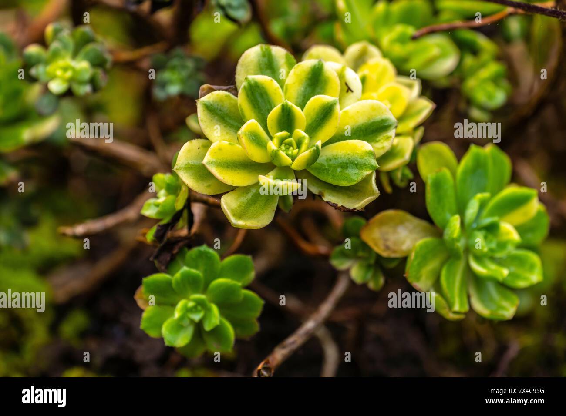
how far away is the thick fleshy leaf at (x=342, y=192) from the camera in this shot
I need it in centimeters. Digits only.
25.9
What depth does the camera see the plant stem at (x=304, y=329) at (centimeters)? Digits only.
29.5
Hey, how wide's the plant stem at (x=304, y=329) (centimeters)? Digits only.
0.6
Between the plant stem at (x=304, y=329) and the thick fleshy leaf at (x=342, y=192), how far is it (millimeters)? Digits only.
65
